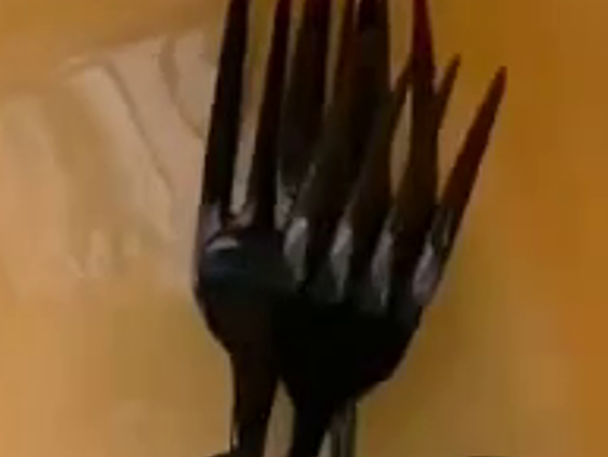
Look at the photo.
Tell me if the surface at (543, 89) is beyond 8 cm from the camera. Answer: yes
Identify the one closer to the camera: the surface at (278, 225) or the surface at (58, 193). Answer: That's the surface at (278, 225).
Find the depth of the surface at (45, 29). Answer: 16.3 cm or so.
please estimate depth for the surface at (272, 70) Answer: 14.2 cm from the camera.
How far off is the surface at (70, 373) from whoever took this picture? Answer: The depth is 17.0 cm.
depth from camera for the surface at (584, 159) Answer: About 13.1 cm from the camera.
